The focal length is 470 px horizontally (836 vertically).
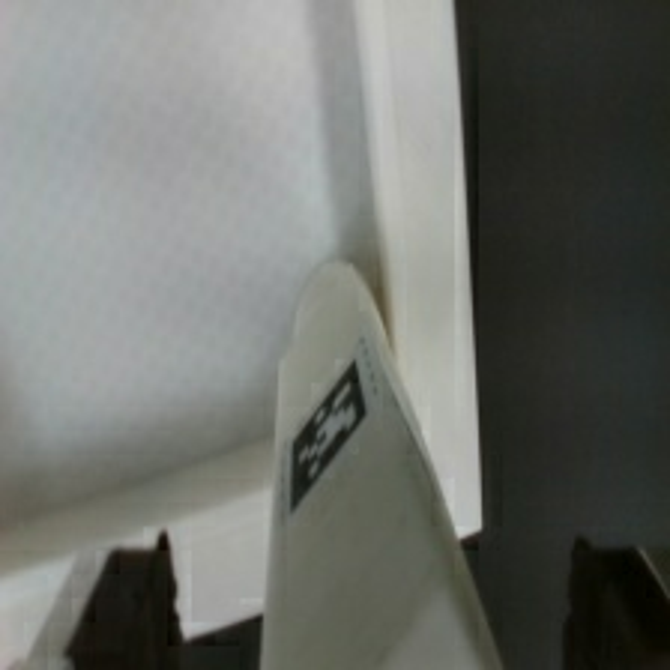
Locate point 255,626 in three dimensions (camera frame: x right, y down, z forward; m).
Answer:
(-0.036, 0.071, 0.202)

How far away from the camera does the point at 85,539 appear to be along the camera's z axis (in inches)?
6.55

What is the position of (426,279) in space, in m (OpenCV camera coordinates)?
(0.028, -0.009, 0.154)

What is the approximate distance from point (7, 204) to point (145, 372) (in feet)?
0.18

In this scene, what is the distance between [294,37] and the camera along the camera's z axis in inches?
6.40

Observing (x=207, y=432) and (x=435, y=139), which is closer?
(x=435, y=139)

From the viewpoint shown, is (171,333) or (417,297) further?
(171,333)

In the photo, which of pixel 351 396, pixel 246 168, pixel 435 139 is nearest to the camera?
pixel 351 396

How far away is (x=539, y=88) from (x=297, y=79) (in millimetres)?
90

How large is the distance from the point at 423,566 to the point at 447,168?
4.00 inches

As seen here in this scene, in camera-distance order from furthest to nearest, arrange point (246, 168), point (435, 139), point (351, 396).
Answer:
point (246, 168)
point (435, 139)
point (351, 396)

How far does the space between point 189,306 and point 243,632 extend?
84 mm

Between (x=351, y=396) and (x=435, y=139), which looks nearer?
(x=351, y=396)

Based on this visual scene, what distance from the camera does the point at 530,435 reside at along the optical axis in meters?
0.20

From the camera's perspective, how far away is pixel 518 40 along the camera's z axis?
174 millimetres

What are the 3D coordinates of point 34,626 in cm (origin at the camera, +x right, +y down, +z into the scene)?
(-10.6, 5.8, 16.4)

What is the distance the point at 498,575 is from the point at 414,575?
165 millimetres

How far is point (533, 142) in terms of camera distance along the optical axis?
0.18m

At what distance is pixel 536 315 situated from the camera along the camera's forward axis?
0.19m

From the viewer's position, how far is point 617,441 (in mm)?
205

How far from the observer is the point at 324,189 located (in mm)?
171

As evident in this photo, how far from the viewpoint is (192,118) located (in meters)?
0.16

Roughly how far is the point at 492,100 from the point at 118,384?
0.15 metres
